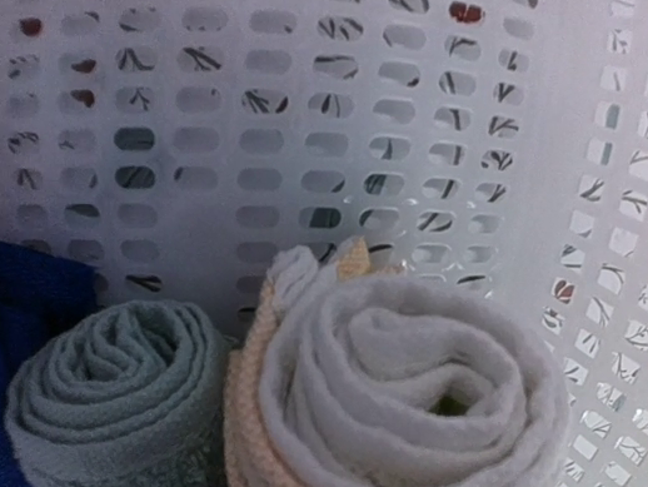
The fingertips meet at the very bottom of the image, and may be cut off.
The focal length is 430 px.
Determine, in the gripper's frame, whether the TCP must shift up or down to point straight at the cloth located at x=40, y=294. up
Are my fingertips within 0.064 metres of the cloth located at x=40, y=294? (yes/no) no
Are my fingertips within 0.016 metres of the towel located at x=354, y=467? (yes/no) no
